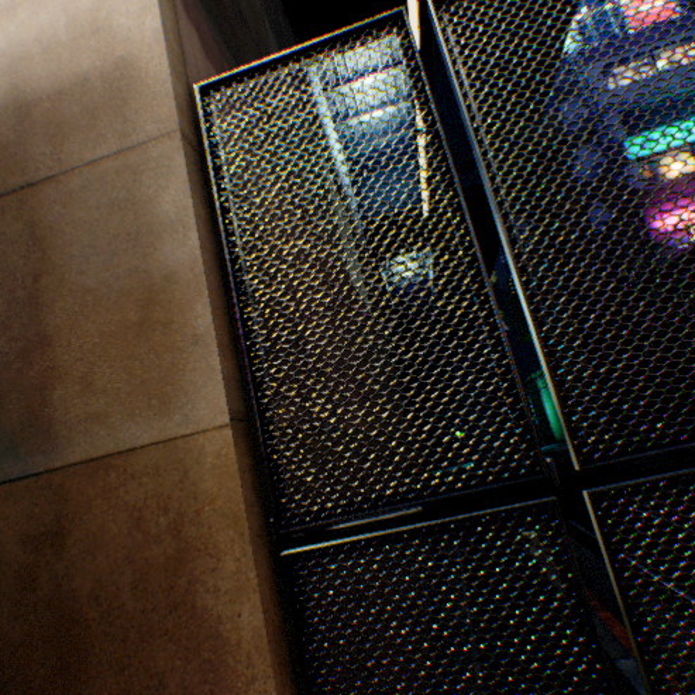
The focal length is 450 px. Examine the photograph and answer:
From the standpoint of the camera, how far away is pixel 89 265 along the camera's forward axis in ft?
7.52

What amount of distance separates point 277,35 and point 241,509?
795cm

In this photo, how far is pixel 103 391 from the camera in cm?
214

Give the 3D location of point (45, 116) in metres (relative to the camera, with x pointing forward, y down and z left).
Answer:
(2.54, -1.27, 1.66)

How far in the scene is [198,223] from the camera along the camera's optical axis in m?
2.23

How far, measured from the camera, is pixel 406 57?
2336 mm

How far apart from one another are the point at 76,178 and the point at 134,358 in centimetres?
107

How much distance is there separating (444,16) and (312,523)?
2541mm

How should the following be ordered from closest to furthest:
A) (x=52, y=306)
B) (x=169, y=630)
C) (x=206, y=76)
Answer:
1. (x=169, y=630)
2. (x=52, y=306)
3. (x=206, y=76)

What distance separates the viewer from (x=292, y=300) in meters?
3.69

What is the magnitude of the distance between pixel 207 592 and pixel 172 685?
0.39 m

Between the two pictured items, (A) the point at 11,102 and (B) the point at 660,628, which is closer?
(B) the point at 660,628

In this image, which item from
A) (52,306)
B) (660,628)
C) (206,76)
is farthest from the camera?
(206,76)

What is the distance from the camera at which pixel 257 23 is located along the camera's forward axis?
5759 mm

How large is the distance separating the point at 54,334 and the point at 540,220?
867 inches

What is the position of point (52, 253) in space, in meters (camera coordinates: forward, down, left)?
(2.35, -0.48, 1.52)

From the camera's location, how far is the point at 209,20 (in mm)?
3498

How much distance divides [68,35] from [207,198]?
50.1 inches

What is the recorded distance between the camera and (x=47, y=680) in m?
1.92

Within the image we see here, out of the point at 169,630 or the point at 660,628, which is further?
the point at 169,630

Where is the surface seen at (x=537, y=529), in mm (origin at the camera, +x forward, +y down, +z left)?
(1786, 735, -766)

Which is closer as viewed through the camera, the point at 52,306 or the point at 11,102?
the point at 52,306

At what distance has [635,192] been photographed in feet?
78.2
